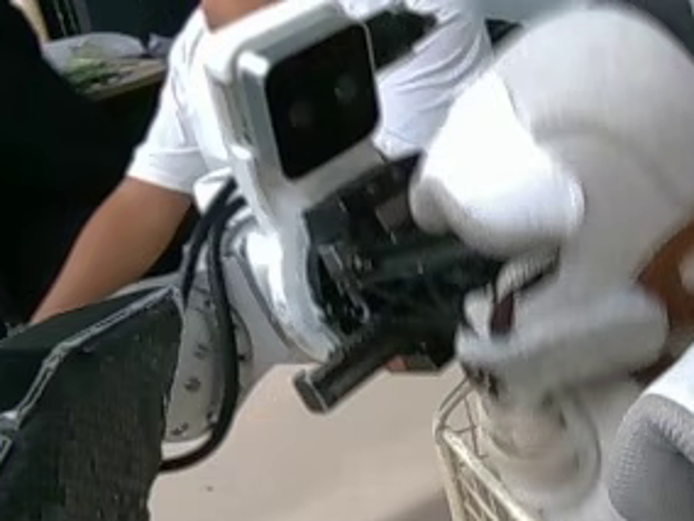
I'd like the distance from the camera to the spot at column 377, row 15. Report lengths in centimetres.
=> That's 30.3 cm.
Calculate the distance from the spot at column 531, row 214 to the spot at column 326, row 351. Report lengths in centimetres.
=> I get 13.2 cm.
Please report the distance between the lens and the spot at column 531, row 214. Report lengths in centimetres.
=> 18.3 cm.
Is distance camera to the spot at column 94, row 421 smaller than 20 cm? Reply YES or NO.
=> YES
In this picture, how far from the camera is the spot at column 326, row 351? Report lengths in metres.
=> Roughly 0.302 m.
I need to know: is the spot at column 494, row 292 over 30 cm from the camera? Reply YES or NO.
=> NO
